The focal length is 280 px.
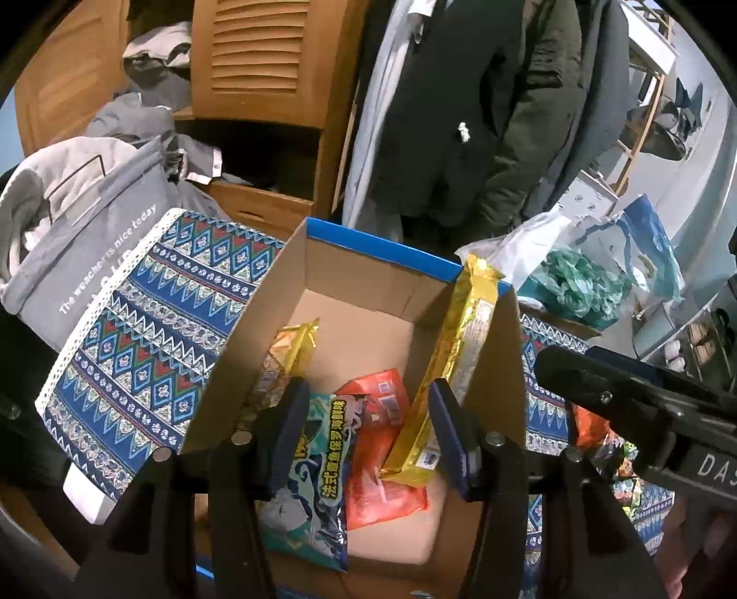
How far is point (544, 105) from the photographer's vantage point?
11.87 inches

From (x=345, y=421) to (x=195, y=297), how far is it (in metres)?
0.25

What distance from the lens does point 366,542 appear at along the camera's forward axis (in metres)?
0.20

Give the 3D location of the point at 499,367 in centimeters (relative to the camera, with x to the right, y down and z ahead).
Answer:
(12.7, 5.5, 24.7)

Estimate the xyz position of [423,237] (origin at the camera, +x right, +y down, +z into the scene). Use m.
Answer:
(0.157, -0.203, 0.762)

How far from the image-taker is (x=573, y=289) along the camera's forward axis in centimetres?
42.0

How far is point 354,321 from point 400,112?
14.69 inches

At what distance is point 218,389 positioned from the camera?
175 mm

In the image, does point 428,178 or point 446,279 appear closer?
point 446,279

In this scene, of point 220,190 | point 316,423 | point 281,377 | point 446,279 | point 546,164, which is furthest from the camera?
point 220,190

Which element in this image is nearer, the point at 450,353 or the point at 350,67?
the point at 450,353

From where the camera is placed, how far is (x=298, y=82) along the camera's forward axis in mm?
432

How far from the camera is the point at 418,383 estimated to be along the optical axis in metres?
0.31

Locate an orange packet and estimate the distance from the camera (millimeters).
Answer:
[383,451], 234 millimeters

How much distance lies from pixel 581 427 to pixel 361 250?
37.3 cm

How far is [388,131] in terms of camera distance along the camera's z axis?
1.445 ft

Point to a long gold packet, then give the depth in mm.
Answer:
[456,364], 224 mm

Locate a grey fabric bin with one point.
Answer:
[87,248]

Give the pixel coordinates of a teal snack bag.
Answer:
(318, 470)

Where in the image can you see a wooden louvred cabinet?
(271,60)

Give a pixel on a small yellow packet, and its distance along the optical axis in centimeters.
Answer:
[294, 345], 26.3 centimeters

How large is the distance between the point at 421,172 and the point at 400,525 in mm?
528

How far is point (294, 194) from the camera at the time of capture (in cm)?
74.7
